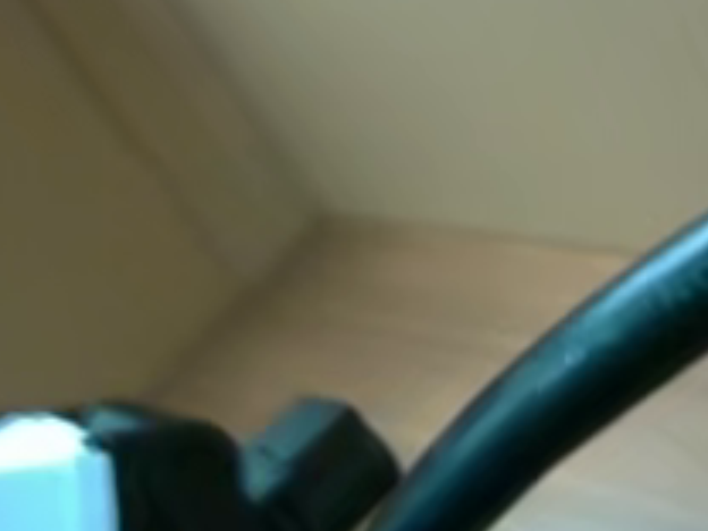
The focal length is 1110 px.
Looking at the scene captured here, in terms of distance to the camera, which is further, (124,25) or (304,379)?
(124,25)

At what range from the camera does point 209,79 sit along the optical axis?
102.4 centimetres

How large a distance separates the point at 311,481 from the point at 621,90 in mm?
336

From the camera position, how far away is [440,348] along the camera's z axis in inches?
33.19

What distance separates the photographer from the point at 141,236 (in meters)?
1.020

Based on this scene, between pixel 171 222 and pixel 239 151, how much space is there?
0.095 metres

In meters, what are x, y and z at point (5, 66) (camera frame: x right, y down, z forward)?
(-0.296, -0.168, 0.933)

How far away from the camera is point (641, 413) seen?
2.260ft

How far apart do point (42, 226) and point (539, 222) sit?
0.429m

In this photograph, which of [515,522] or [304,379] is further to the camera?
[304,379]

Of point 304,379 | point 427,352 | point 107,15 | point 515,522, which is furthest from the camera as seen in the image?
point 107,15

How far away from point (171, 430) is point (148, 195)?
0.607 m

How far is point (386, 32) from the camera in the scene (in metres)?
0.826

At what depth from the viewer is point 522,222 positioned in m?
0.888

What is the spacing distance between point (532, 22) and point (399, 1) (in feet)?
0.385

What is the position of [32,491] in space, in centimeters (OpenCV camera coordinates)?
(-12.1, 8.5, 40.4)

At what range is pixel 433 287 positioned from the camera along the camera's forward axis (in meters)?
0.909

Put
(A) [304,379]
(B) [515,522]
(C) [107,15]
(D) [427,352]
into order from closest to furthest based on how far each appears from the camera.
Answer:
(B) [515,522], (D) [427,352], (A) [304,379], (C) [107,15]

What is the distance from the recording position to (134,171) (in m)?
1.009

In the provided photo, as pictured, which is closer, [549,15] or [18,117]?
[549,15]

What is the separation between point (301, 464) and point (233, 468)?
2.28 inches

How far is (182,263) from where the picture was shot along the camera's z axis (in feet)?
3.431

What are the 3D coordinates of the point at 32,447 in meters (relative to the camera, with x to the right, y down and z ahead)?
(-0.123, 0.070, 0.413)
